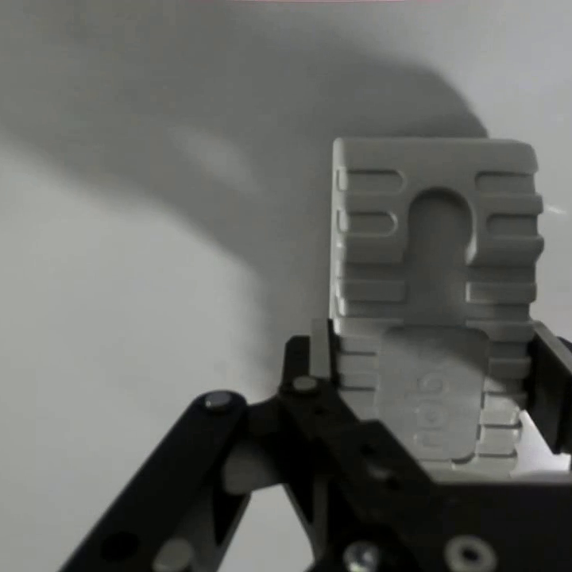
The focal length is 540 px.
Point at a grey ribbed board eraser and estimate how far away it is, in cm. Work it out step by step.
Location: (435, 199)
Endpoints: (330, 304), (528, 309)
Span in pixels = sqrt((528 - 330)^2 + (309 - 304)^2) = 198 px
True span ≈ 5.4 cm
Depth = focal length * true span / span in pixels = 540 * 5.4 / 198 = 14.7 cm
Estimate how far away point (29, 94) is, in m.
0.171
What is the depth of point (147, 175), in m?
0.181
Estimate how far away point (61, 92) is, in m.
0.171
